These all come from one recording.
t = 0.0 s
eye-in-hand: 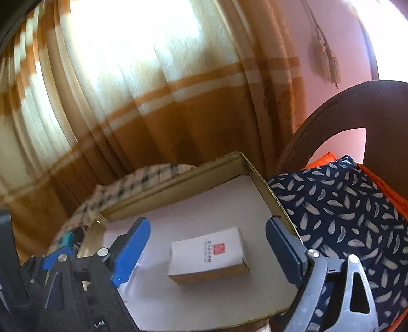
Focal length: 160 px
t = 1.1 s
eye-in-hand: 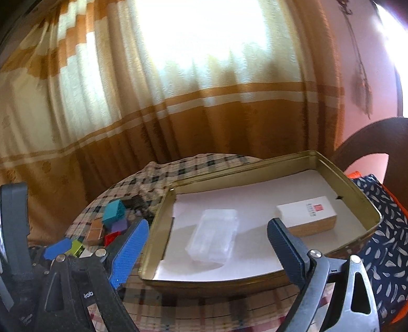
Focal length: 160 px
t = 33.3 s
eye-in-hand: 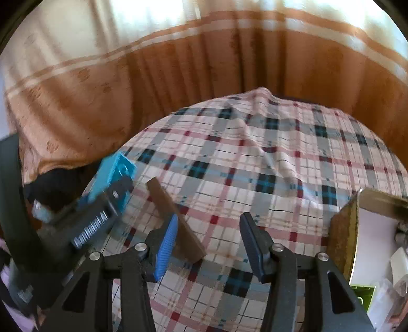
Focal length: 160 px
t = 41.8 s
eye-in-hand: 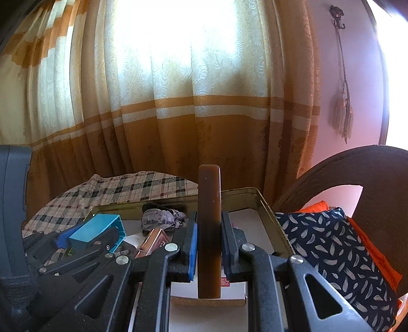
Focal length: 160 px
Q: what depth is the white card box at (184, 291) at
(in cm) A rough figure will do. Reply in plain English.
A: That's 12 centimetres.
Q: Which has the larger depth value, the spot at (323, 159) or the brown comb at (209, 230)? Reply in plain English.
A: The farther one is the spot at (323, 159).
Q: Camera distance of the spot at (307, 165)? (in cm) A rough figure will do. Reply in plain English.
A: Approximately 46 centimetres.
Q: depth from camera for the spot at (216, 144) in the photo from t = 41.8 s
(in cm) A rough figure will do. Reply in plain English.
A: That's 51 centimetres.
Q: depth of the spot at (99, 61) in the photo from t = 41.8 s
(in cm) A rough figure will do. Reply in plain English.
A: Estimated at 47 centimetres.
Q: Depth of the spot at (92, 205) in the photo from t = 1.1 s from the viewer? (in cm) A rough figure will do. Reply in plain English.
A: Close to 37 centimetres.
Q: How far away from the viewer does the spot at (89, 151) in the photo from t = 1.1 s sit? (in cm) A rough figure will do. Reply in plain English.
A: Roughly 99 centimetres.
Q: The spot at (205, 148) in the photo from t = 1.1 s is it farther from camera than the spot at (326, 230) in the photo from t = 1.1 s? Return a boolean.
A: true
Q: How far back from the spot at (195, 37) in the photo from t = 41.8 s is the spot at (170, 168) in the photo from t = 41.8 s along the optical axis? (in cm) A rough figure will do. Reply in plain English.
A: Looks like 19 centimetres.
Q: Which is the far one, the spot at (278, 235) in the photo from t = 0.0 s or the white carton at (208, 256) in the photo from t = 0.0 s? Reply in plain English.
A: My answer is the white carton at (208, 256) in the photo from t = 0.0 s.
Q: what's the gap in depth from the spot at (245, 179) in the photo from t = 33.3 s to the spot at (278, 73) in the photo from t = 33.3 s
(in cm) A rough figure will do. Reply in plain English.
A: 21 centimetres more distance.
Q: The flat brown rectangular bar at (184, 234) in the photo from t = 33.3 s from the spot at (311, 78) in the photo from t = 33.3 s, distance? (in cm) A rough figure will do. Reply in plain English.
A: I'd say 48 centimetres.
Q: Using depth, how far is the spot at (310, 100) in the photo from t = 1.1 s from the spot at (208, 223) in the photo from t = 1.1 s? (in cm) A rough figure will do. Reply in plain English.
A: They're about 45 centimetres apart.
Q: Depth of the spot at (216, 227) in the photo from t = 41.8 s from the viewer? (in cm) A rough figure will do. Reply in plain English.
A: Its depth is about 10 centimetres.
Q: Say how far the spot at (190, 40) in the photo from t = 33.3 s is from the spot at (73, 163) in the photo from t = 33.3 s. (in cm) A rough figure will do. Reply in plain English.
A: About 89 centimetres apart.
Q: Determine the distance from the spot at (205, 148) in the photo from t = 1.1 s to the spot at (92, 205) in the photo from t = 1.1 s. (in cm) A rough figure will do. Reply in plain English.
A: Approximately 48 centimetres.
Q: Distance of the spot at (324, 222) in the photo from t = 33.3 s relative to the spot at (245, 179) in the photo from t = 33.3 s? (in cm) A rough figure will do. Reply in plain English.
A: Looks like 10 centimetres.
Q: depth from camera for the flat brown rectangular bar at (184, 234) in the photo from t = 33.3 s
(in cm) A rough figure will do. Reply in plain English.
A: Approximately 13 centimetres.
